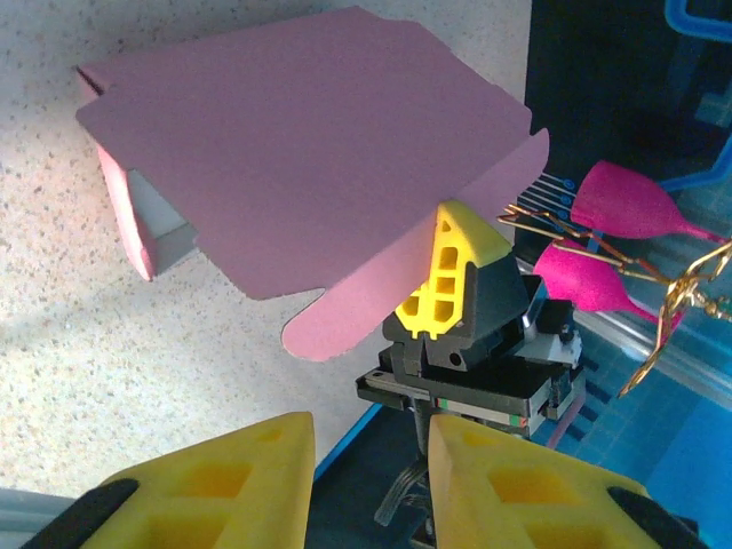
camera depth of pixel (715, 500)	67.6 centimetres
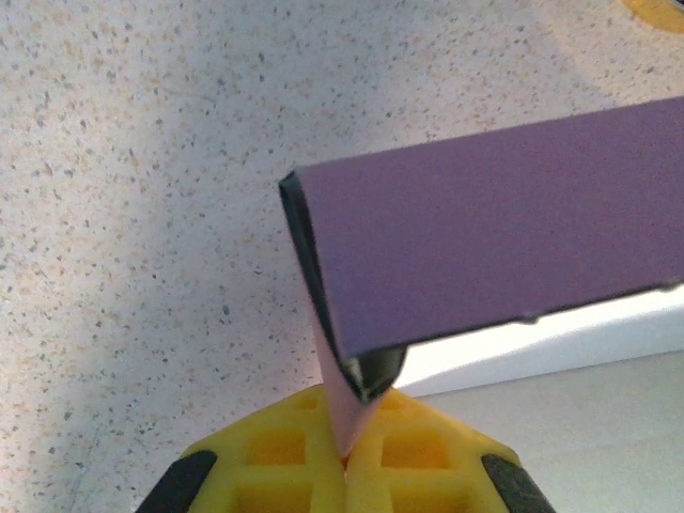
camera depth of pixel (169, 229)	22.2 centimetres
